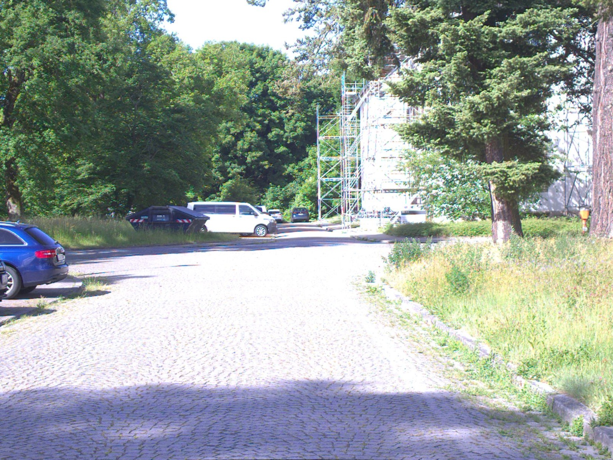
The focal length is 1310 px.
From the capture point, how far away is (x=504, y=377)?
12.3 meters

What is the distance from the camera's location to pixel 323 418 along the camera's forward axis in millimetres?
9483

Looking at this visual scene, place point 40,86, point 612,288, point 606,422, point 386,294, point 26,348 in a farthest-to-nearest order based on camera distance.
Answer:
point 40,86 → point 386,294 → point 612,288 → point 26,348 → point 606,422

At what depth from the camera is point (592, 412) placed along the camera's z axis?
9.43 metres

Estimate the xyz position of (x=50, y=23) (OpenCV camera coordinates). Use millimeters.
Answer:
(-14120, -11270, 72086)

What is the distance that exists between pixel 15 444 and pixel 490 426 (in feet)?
10.7

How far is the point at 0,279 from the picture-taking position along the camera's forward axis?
2008 cm

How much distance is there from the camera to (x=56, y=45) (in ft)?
238

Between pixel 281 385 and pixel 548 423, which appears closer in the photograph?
pixel 548 423

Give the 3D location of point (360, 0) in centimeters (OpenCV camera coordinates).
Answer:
(130, -547, 3154)

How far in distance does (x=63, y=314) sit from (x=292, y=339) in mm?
6455

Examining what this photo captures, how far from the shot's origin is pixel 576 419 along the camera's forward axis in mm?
9483

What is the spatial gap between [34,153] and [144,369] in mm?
66925

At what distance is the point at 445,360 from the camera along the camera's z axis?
45.6 feet

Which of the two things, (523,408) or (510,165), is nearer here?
(523,408)

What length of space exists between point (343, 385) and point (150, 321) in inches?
265

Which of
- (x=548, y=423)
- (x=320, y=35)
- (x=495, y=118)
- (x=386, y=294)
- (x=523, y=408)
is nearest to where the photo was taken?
(x=548, y=423)

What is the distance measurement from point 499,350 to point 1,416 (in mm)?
5798

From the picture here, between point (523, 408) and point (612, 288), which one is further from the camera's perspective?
point (612, 288)

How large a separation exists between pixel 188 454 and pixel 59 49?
218 feet

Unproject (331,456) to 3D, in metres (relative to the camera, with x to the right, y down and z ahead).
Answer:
(0.15, 1.39, 8.12)

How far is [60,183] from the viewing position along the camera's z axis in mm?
75367

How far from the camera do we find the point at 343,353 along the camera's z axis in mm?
13975
